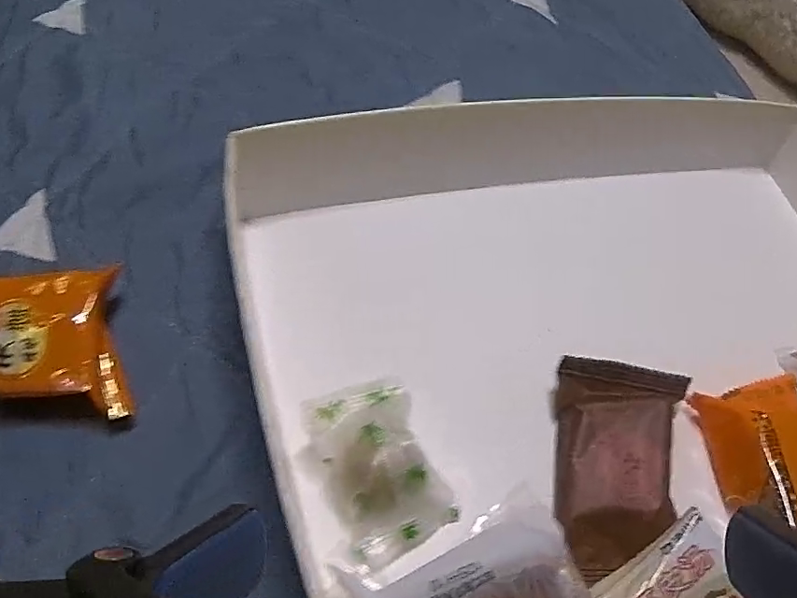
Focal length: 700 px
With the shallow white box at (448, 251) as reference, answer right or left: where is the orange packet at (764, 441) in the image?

Right.

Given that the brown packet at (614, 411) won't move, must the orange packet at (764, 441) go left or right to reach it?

Left.

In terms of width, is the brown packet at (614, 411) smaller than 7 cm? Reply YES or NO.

YES.

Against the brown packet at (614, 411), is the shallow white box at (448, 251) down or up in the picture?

Up.

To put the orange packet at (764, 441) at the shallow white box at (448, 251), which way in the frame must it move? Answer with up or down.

Up.

